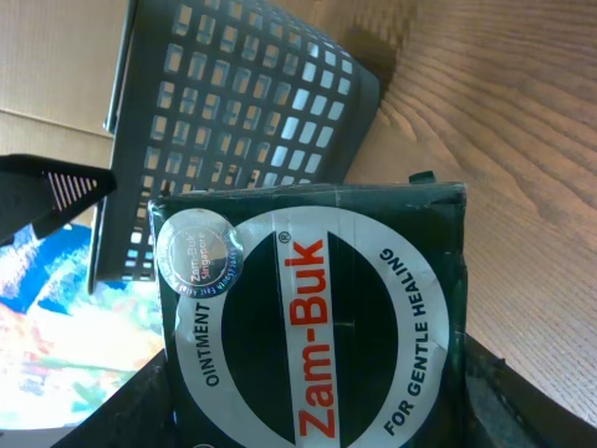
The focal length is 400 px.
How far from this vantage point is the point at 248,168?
0.475m

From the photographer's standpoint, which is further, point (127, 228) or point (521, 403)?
point (127, 228)

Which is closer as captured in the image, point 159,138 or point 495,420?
point 495,420

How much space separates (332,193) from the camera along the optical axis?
0.076 meters

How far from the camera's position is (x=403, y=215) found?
0.074 m

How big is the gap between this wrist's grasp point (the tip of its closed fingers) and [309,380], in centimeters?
1.7

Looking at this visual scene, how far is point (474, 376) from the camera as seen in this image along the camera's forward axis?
7.0cm

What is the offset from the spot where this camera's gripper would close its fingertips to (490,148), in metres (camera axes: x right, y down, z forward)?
(0.145, -0.091, 0.208)

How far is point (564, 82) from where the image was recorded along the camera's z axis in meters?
0.256

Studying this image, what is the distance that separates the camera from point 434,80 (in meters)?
0.385

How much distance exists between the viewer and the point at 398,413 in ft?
0.258

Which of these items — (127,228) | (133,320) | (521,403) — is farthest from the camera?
(133,320)

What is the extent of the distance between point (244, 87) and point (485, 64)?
227 mm

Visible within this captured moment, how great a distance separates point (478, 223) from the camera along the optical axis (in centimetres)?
30.1

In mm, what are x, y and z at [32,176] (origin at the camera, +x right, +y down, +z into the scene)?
(-187, -34, 283)

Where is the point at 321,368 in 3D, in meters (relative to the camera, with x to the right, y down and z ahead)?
(0.004, 0.028, 0.078)

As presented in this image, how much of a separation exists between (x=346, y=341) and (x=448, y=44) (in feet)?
1.238

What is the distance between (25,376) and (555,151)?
129.2cm

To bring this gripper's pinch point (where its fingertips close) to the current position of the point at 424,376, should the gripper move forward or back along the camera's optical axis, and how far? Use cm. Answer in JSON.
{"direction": "back", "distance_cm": 1.7}

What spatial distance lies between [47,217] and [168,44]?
185 mm

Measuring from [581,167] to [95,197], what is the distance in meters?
0.334

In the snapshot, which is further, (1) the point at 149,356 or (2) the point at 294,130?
(1) the point at 149,356

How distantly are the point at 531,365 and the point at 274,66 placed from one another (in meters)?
0.344

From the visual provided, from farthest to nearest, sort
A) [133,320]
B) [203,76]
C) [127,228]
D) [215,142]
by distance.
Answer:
[133,320] → [127,228] → [215,142] → [203,76]

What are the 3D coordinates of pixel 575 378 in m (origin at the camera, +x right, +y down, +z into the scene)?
(0.149, 0.084, 0.215)

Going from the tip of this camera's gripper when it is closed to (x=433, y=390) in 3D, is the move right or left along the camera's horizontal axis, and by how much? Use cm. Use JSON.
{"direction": "right", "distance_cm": 2.6}

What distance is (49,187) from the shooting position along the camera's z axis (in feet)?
0.972
